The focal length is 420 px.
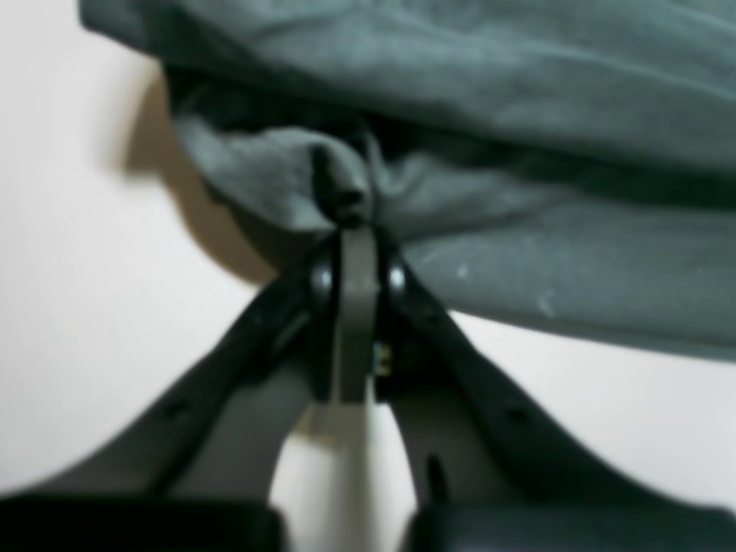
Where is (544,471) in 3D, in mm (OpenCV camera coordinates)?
(22, 25, 53)

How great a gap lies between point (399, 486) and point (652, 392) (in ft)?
0.261

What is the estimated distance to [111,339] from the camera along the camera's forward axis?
113mm

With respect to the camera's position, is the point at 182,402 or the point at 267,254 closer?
the point at 182,402

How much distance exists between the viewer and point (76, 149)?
0.114 metres

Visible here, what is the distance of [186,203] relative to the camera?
0.116m

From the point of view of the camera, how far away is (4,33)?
114 mm

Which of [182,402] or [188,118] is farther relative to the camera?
[188,118]

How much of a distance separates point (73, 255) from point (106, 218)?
1.4 centimetres

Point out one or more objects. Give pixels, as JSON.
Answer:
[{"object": "t-shirt", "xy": [538, 93]}]

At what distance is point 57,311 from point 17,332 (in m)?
0.013

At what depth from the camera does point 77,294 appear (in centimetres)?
11.3

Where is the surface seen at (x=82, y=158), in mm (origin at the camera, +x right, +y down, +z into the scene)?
(-81, -34, 114)

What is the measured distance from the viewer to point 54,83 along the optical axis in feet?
0.376

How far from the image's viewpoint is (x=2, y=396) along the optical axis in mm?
111

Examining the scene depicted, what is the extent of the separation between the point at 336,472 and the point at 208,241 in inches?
2.92

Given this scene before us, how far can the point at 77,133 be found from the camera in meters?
0.114
